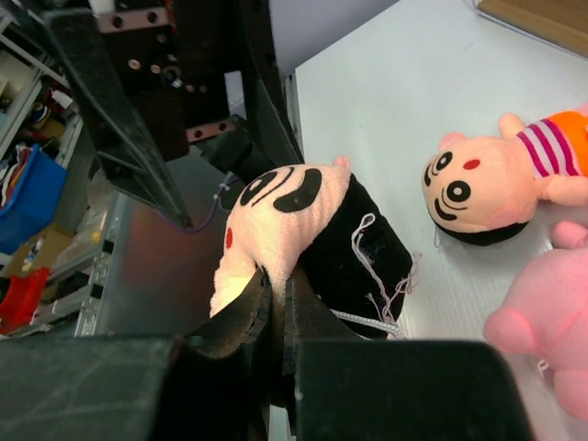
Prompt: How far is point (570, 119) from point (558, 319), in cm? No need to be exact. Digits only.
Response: 18

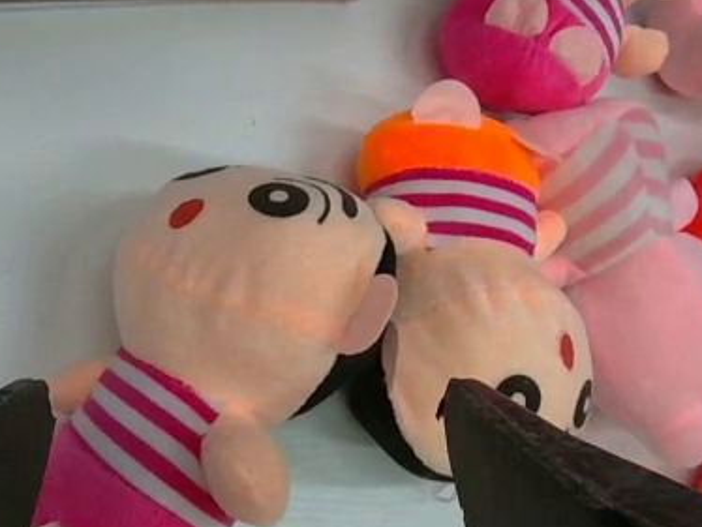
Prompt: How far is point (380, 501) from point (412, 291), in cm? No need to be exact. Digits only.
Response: 12

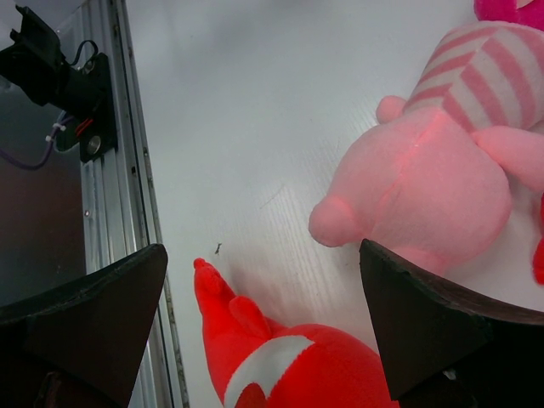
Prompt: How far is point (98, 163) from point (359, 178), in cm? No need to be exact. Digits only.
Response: 41

